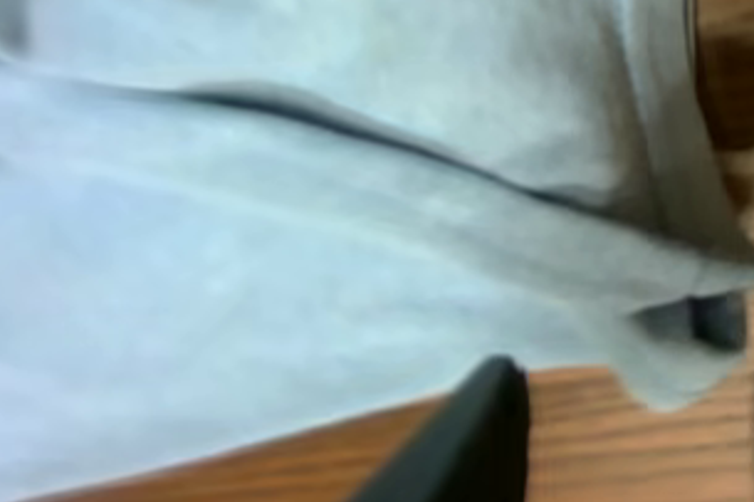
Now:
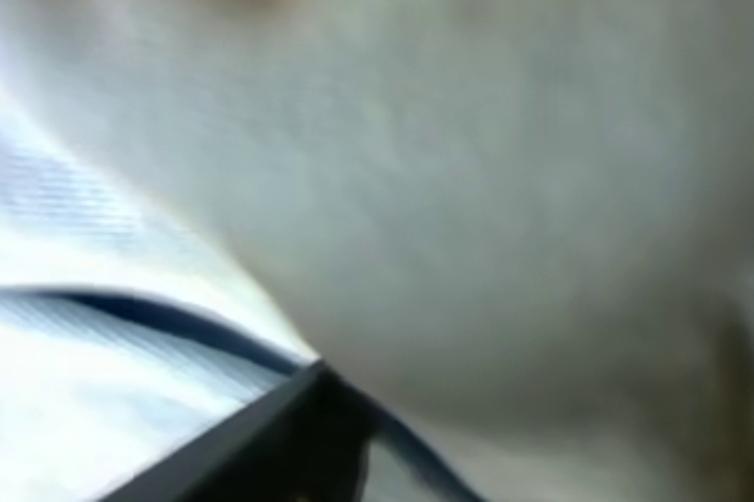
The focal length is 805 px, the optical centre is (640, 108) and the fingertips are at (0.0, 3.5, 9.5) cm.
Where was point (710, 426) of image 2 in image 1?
[606, 78]
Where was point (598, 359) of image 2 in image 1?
[548, 31]
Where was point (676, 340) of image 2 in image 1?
[584, 26]
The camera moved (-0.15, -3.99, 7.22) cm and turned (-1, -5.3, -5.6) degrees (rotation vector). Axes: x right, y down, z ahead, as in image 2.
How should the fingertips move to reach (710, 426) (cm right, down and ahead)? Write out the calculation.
Same point in image 1: (606, 78)
Lens distortion: small
With the camera's turn undone = (606, 78) rotated by (1, 5.3, 5.6) degrees = (684, 64)
Shift in y = 64 − 426 = -362 px
Pixels from centre = 64 − 108 = -44 px
Depth = (focal length × move down − pixels from centre × move ahead) ÷ shift = (805 × (-3.99) − (-44) × 7.22) ÷ (-362) = (-3211.95 − (-317.68)) ÷ (-362) = -2894.27 ÷ (-362) = 8.0 cm
Right of the camera = (x − centre x) × depth ÷ focal length = (710 − 640) × 8.0 ÷ 805 = 0.7 cm
Down from the camera = (y − centre y) × depth ÷ focal length = (426 − 108) × 8.0 ÷ 805 = 3.2 cm
From the fingertips = (right, down, depth) − fingertips = (0.7, 3.2, 8.0) − (0.0, 3.5, 9.5) = (0.7, -0.3, -1.5) cm
Would the fingertips close on that exact spot? yes
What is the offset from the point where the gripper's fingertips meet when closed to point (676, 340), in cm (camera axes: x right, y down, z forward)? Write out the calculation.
Same point in image 1: (584, 26)
Lens distortion: small
With the camera's turn undone = (584, 26) rotated by (1, 5.3, 5.6) degrees = (667, 10)
Shift in y = 10 − 340 = -330 px
Pixels from centre = 10 − 108 = -98 px
Depth = (focal length × move down − pixels from centre × move ahead) ÷ shift = (805 × (-3.99) − (-98) × 7.22) ÷ (-330) = (-3211.95 − (-707.56)) ÷ (-330) = -2504.39 ÷ (-330) = 7.6 cm
Right of the camera = (x − centre x) × depth ÷ focal length = (676 − 640) × 7.6 ÷ 805 = 0.3 cm
Down from the camera = (y − centre y) × depth ÷ focal length = (340 − 108) × 7.6 ÷ 805 = 2.2 cm
From the fingertips = (right, down, depth) − fingertips = (0.3, 2.2, 7.6) − (0.0, 3.5, 9.5) = (0.3, -1.3, -1.9) cm
Would the fingertips close on that exact spot? no
